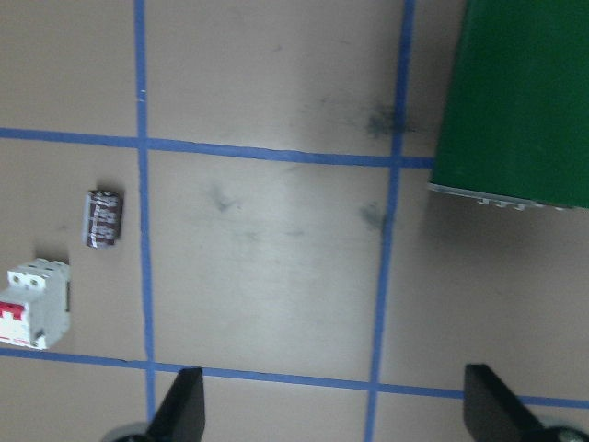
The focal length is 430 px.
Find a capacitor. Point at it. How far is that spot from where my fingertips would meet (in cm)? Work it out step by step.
Where the fingertips would meet: at (329, 375), depth: about 16.0 cm
Capacitor: at (101, 230), depth: about 42.0 cm
Ahead = object depth - fingertip depth = 42.0 - 16.0 = 26.0 cm
Right of the fingertips: about -20.6 cm
Down from the fingertips: about -4.8 cm
Straight-line distance = sqrt(ahead^2 + right^2 + down^2) = sqrt(26.0^2 + (-20.6)^2 + (-4.8)^2) = 33.5 cm
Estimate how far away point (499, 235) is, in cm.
42.0
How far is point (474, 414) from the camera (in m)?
0.14
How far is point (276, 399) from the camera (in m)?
0.47
